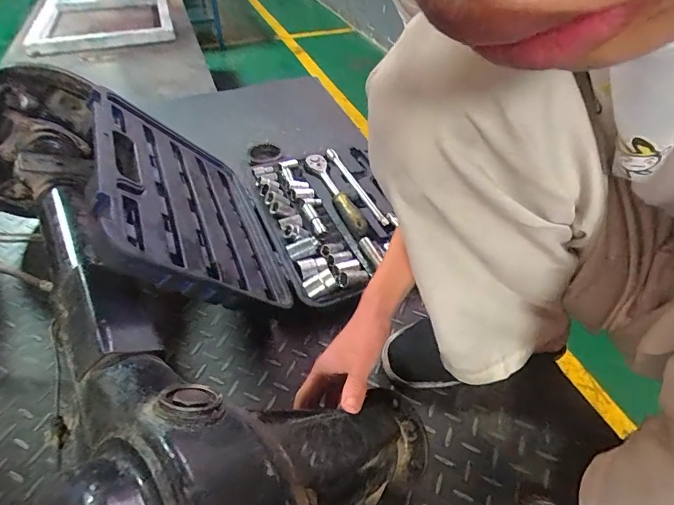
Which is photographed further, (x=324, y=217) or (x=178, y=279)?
(x=324, y=217)

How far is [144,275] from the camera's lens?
436 mm

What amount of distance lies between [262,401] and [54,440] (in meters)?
0.229

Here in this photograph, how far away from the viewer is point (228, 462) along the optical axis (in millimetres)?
257

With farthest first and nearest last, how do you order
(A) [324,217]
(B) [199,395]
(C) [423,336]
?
(A) [324,217] > (C) [423,336] > (B) [199,395]

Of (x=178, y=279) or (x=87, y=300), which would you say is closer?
(x=87, y=300)

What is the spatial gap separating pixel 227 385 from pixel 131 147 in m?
0.342

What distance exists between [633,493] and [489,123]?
0.934 ft

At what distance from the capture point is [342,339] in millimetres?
449

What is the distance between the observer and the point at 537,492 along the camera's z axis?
45.9 cm

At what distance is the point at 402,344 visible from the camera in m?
0.578

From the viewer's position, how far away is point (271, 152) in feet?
3.061

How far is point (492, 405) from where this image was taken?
52.8 cm

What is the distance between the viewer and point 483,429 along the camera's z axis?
20.00 inches

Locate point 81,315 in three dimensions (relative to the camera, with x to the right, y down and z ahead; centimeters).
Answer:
(-24.3, 5.9, 39.3)

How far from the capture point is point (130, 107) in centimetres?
67.4

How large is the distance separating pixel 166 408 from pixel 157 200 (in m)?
0.327

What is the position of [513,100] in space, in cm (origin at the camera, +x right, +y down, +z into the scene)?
(9.0, -7.8, 21.3)

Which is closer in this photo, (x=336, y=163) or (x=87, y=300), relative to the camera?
(x=87, y=300)

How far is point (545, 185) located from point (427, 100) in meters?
0.093

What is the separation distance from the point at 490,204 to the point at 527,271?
80 millimetres

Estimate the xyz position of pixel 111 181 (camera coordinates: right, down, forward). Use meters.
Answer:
(-0.252, -0.079, 0.462)

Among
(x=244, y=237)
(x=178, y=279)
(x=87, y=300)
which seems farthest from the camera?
(x=244, y=237)
